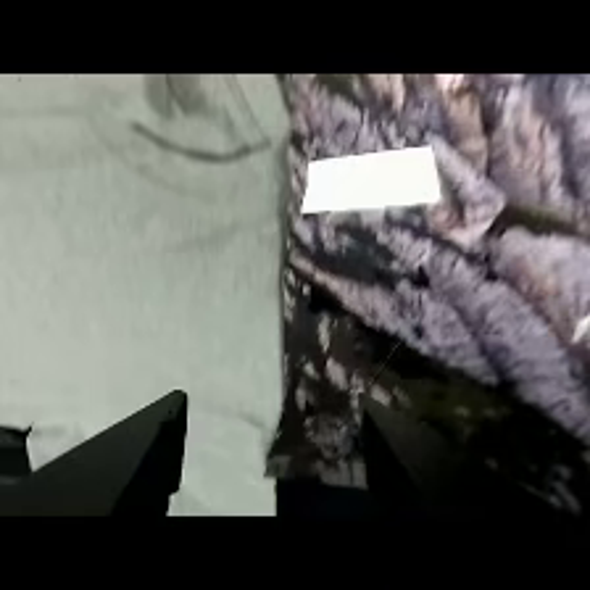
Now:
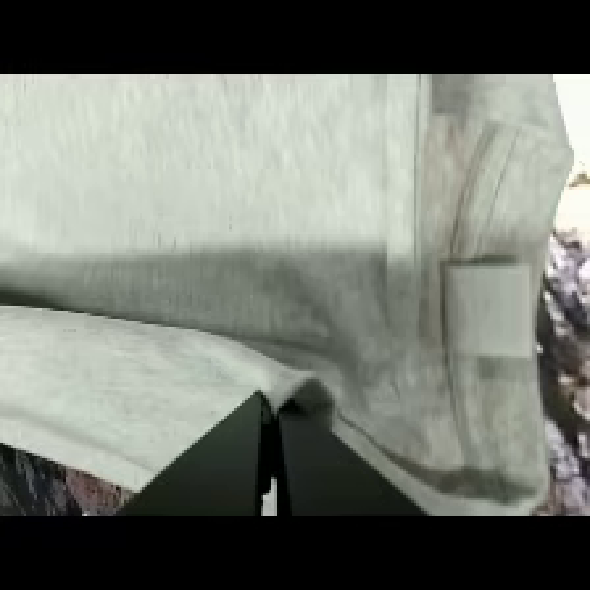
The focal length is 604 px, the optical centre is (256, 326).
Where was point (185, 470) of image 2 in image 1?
on the gripper
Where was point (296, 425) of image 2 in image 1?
on the gripper
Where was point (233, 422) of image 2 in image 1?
on the gripper
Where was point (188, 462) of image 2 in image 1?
on the gripper
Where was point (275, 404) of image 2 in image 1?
on the gripper
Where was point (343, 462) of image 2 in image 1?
on the gripper
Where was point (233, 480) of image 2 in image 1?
on the gripper
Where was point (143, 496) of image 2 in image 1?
on the gripper
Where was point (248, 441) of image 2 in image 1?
on the gripper
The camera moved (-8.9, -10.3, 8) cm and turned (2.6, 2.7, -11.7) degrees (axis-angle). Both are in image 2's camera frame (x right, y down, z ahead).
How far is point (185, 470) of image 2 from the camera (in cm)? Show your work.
Same point in image 1: it moves with the camera, so can't triangulate
Estimated depth ≈ 11.4 cm
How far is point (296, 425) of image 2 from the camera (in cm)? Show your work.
Same point in image 1: it moves with the camera, so can't triangulate
Estimated depth ≈ 13.7 cm
